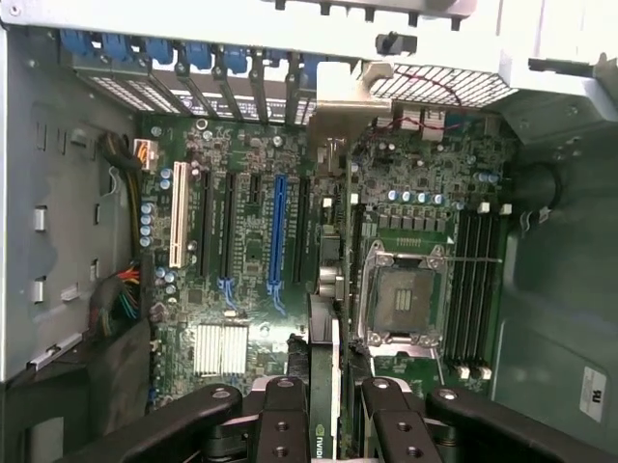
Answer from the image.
Distance of the gpu @ (327, 329) from camera < 80 millimeters?
No.
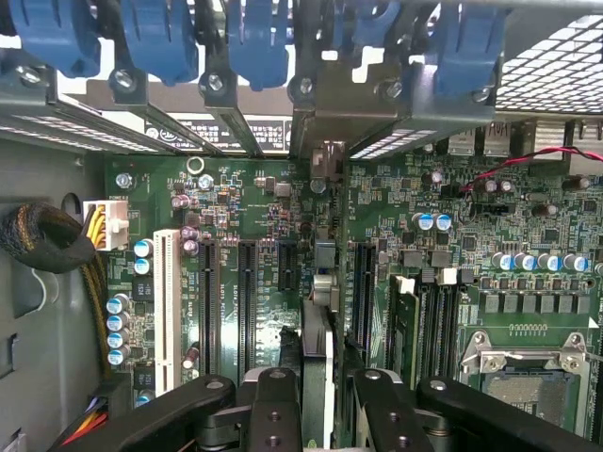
Distance of the green motherboard @ (264, 202) from camera < 140 millimeters?
No.
